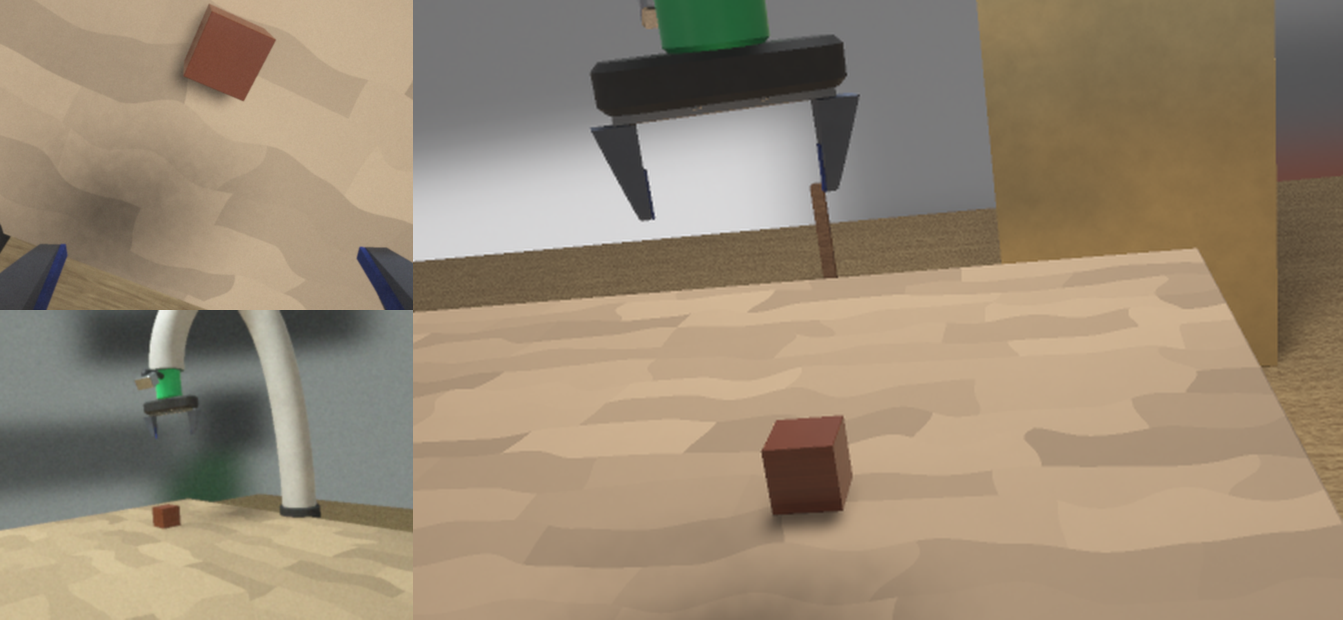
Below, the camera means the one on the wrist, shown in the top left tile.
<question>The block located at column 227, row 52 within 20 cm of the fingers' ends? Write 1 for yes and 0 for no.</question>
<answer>1</answer>
